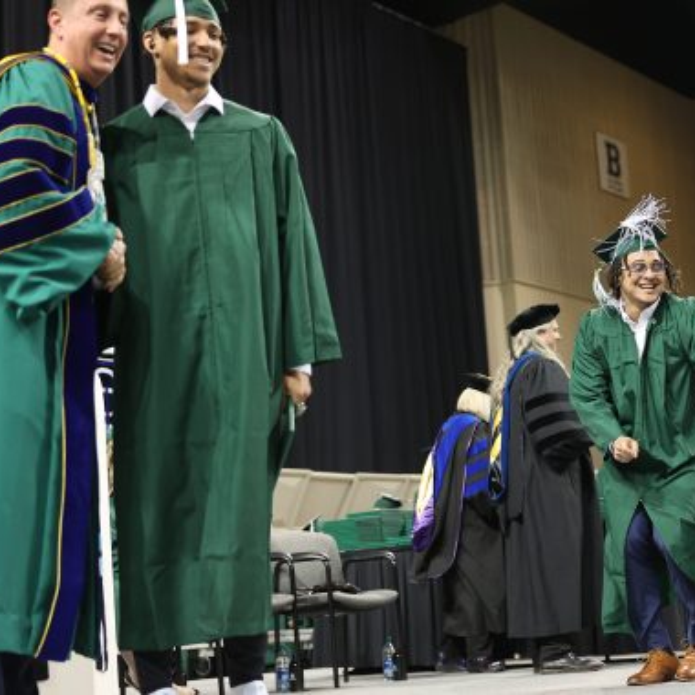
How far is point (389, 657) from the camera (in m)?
7.648
